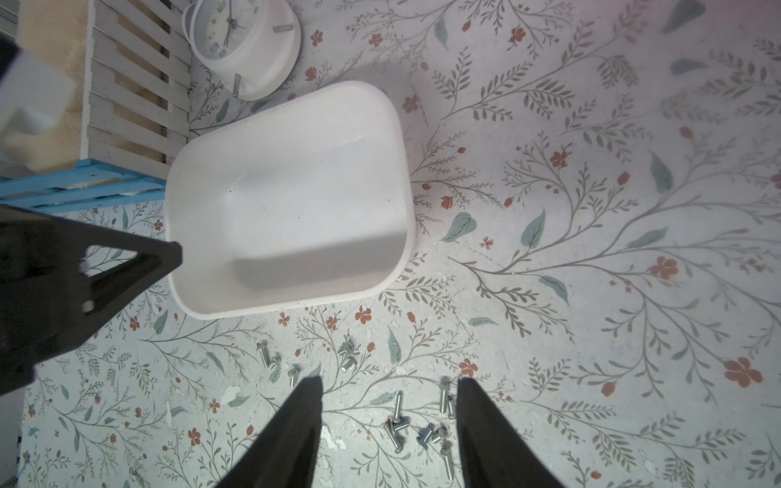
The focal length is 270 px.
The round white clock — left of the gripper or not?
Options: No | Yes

Yes

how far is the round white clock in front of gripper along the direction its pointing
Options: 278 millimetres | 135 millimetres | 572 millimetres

278 millimetres

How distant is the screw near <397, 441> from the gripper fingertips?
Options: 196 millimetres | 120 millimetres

196 millimetres

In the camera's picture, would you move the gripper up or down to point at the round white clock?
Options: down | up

up

